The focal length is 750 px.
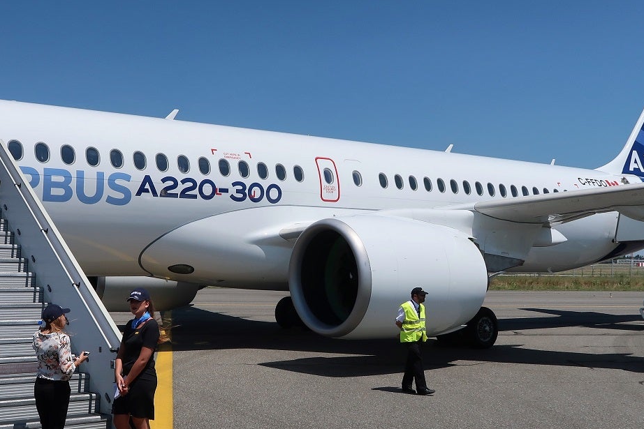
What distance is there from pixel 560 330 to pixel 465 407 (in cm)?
1063

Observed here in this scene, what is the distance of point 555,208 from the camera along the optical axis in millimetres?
12963

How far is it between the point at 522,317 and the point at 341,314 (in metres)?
11.9

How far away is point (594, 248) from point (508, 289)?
85.7 ft

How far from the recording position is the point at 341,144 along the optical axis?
14.5 meters

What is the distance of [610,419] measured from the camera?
8143 mm

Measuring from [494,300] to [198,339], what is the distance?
64.3 feet

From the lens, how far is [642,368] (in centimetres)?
1211

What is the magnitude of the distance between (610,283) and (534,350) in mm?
39222

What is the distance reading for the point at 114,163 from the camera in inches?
433

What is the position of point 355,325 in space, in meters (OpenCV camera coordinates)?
(0.45, 1.55, 10.48)

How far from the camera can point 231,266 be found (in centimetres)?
1224

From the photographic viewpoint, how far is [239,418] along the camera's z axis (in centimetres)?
749

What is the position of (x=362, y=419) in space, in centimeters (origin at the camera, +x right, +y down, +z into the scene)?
(41, 211, 768)

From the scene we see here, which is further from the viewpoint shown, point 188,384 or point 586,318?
point 586,318

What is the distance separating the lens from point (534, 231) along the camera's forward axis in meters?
14.1

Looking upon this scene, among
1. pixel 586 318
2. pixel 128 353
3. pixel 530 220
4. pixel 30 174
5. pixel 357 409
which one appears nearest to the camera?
pixel 128 353

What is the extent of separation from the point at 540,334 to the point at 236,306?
11.0m

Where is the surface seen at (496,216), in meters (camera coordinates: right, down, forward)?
(3.04, 0.05, 13.55)

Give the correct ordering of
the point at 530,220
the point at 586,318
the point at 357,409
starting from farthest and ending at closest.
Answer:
1. the point at 586,318
2. the point at 530,220
3. the point at 357,409

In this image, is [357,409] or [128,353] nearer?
[128,353]

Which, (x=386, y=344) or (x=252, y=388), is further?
(x=386, y=344)

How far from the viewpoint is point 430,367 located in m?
11.7
